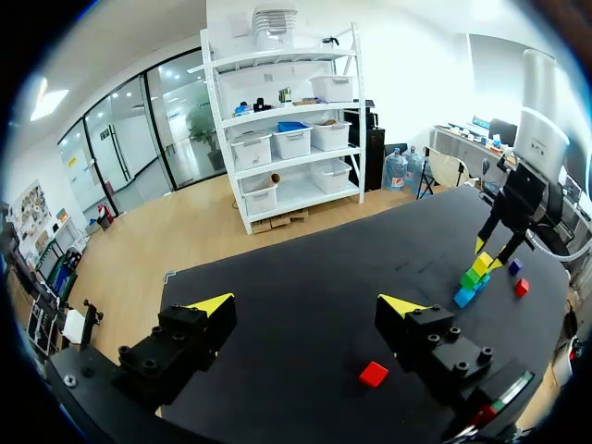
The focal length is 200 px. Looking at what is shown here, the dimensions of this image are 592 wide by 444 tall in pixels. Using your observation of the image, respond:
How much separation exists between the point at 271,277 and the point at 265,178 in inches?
50.05

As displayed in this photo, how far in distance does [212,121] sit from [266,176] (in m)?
1.670

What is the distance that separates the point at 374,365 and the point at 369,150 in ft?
6.106

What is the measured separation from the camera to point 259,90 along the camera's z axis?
1410 millimetres

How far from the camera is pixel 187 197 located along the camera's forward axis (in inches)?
94.45

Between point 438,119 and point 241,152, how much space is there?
8.946 feet

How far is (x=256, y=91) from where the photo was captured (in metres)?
1.409

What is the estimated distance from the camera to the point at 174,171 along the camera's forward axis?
2.521 metres

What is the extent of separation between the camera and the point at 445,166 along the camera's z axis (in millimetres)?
1277

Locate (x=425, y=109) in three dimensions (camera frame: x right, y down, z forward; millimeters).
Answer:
(1629, -1581, 1915)

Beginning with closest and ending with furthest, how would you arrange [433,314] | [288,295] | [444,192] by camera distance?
[433,314] → [288,295] → [444,192]

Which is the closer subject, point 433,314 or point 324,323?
point 433,314

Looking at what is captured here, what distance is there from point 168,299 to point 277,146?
1289mm

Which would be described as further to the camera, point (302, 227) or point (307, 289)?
point (302, 227)

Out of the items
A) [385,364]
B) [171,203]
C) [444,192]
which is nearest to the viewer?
[385,364]

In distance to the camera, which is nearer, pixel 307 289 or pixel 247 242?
pixel 307 289

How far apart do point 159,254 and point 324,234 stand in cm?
181.4

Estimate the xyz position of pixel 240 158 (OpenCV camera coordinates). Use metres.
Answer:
(-0.464, -0.491, 1.304)

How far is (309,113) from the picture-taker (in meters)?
1.630

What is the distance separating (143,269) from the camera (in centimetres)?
134.9

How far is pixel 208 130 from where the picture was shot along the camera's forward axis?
2.358 metres

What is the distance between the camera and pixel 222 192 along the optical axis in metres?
2.355

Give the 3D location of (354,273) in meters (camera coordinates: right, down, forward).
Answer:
(0.100, 0.095, 0.374)
